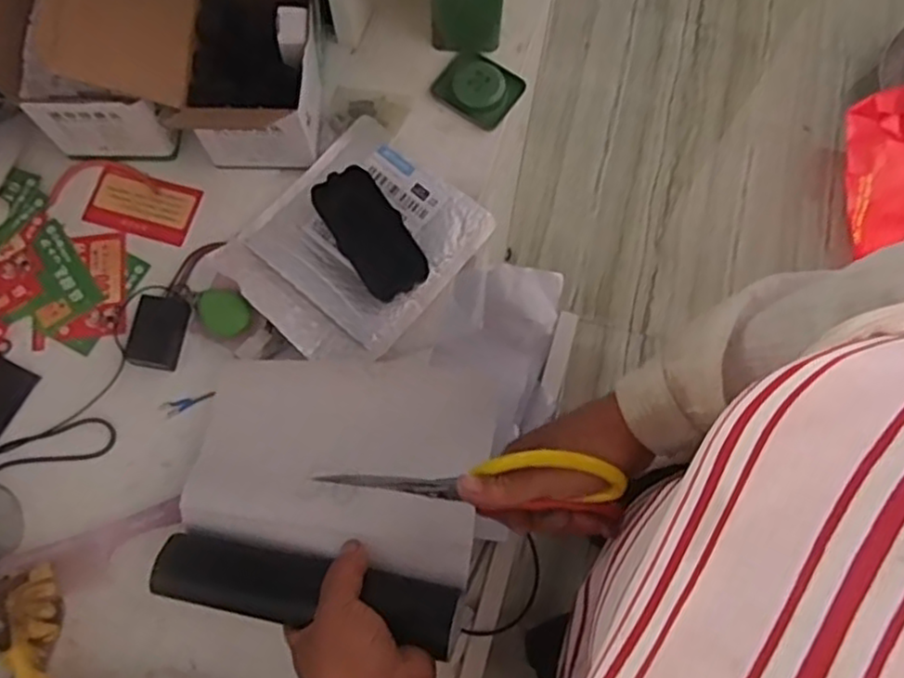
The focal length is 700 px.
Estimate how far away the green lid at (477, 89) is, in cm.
62.8
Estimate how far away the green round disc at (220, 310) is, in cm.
56.4
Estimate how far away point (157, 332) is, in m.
0.544
